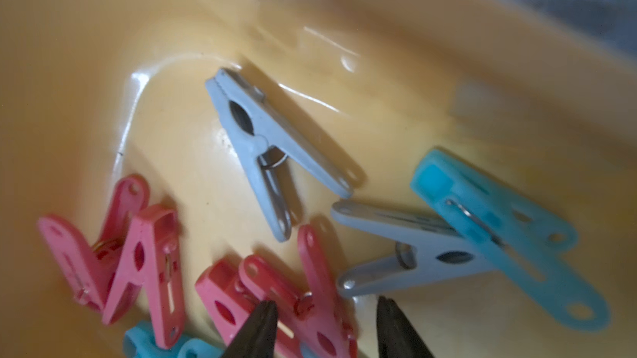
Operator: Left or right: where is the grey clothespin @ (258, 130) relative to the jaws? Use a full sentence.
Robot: The side of the gripper that the grey clothespin @ (258, 130) is on is the left.
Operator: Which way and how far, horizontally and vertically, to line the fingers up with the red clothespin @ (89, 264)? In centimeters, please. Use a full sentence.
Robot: Lining the jaws up with the red clothespin @ (89, 264) requires a translation of 8.4 centimeters left and 1.9 centimeters up.
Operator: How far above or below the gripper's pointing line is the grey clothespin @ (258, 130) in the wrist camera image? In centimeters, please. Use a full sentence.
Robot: In the end effector frame, the vertical misalignment between the approach axis and the grey clothespin @ (258, 130) is 6.1 centimeters up.
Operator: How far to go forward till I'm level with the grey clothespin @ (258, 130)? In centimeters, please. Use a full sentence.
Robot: The forward distance from the fingertips along the approach axis to the grey clothespin @ (258, 130) is 1.4 centimeters.
